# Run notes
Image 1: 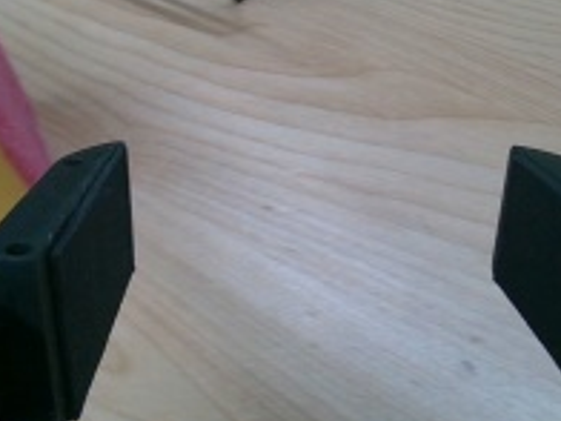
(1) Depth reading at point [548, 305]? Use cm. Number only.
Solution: 9.3
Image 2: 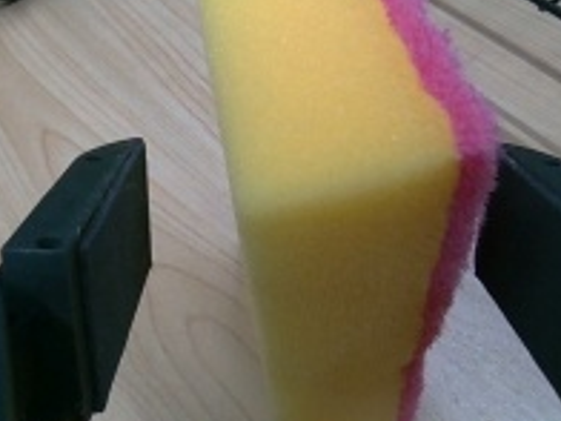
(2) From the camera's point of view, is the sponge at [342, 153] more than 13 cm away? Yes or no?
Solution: no
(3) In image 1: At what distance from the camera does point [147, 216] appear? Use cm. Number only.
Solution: 19.2
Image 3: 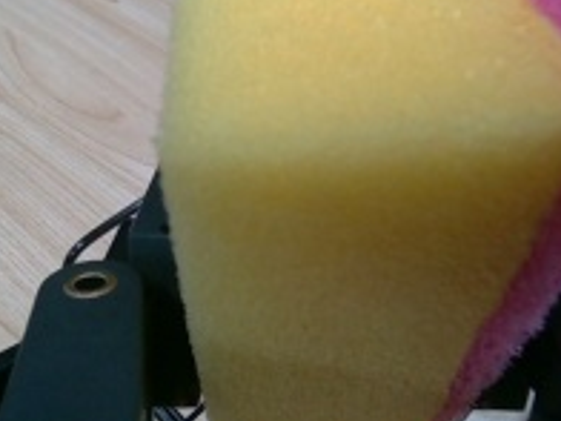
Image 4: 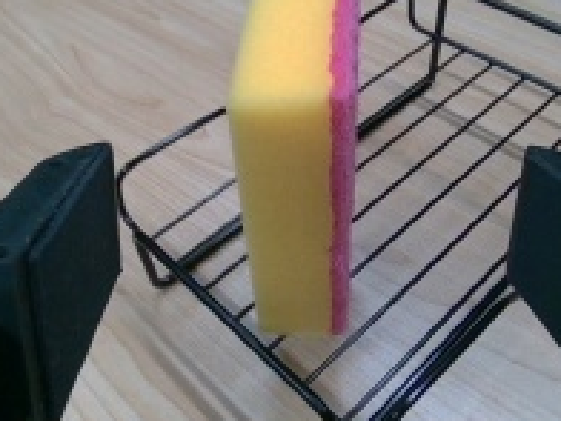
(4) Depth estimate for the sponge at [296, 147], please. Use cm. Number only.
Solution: 14.6
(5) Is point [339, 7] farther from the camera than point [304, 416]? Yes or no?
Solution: no
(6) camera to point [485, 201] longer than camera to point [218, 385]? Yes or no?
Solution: yes
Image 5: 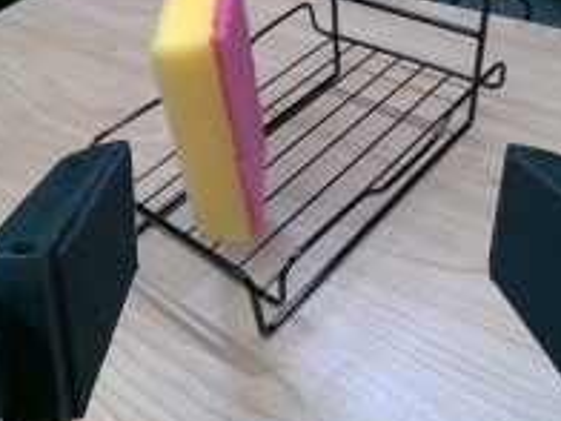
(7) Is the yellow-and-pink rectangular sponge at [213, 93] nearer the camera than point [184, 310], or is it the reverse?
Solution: yellow-and-pink rectangular sponge at [213, 93]
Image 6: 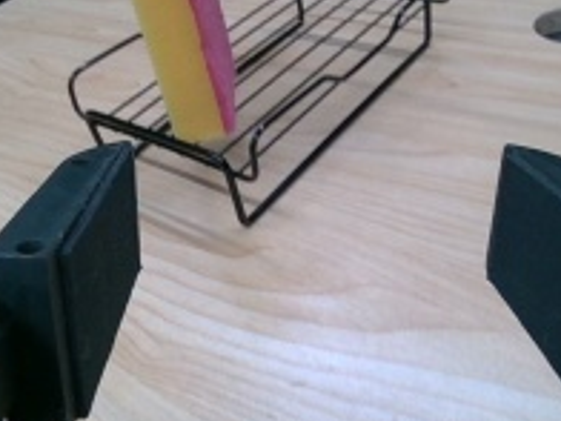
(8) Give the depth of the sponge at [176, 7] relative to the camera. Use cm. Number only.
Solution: 26.2
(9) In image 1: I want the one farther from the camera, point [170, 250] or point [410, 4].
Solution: point [410, 4]
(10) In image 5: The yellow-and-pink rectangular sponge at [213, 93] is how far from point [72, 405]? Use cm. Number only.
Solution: 17.1
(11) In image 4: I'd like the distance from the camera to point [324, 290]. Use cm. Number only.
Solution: 19.3
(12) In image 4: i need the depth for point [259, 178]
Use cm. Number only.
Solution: 15.5
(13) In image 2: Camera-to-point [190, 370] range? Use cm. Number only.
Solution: 16.7
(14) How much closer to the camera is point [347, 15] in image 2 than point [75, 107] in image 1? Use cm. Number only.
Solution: 14.2
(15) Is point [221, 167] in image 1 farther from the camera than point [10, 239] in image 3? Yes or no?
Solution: no
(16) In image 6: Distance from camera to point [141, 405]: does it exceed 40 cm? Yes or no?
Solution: no
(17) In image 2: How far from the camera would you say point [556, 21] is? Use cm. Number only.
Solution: 23.9
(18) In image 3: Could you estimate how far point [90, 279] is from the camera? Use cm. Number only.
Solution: 7.9
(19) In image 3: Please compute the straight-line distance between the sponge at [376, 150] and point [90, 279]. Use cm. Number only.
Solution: 5.3
